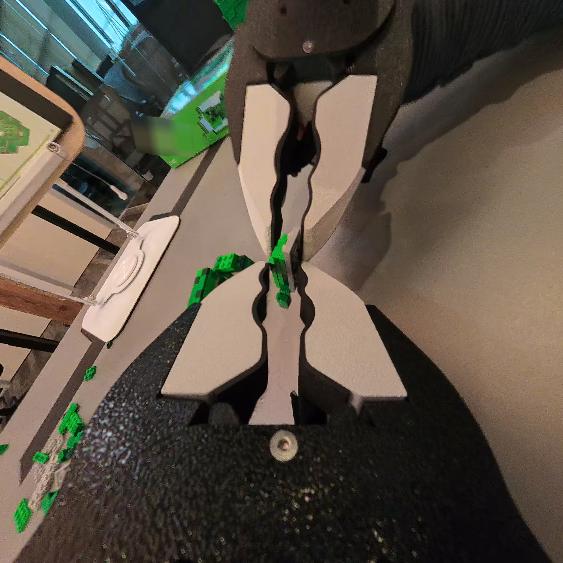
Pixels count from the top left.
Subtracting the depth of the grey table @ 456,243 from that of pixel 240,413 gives 2.6 cm.
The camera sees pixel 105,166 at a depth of 307.7 cm.
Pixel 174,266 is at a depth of 34.3 cm.
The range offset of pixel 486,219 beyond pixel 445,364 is 2.1 cm.
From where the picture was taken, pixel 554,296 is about 11.5 cm away.
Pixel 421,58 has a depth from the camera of 15.7 cm.
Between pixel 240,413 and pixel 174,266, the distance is 24.1 cm.
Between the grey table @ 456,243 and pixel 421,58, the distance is 12.6 cm.
